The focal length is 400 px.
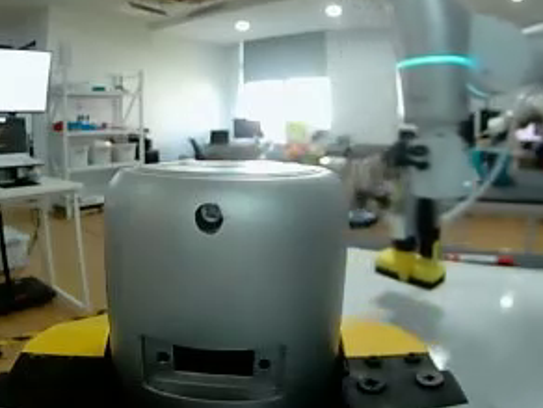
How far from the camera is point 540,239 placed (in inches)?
104.41

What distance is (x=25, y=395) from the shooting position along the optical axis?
6.2 cm

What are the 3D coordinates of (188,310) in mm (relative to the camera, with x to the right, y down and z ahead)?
(-15, 20, 70)

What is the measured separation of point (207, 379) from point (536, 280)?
715mm

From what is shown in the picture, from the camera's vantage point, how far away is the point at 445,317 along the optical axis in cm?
50.6

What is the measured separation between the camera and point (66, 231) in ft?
11.573

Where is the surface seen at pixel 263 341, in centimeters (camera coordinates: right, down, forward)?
(-0.1, 2.6, 7.2)

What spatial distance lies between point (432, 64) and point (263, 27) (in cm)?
527.7

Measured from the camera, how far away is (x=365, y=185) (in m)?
3.949

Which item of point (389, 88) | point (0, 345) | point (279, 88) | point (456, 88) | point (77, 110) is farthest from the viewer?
point (279, 88)

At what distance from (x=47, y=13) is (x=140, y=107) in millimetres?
1777

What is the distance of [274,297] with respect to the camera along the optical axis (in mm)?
72

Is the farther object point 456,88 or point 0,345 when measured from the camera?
point 0,345

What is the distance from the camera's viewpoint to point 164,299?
0.071 m

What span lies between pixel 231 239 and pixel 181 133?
19.313ft

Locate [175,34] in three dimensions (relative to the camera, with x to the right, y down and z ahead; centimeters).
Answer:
(-140.8, -250.7, 535.6)

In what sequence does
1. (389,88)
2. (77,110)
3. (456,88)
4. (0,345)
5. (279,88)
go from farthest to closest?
(279,88), (389,88), (77,110), (0,345), (456,88)

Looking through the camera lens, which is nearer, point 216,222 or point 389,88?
point 216,222

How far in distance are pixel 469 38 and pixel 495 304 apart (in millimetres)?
386

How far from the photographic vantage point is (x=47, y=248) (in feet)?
6.932

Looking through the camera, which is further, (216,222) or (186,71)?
(186,71)

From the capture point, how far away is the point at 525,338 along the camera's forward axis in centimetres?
41.8

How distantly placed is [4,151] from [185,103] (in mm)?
4043
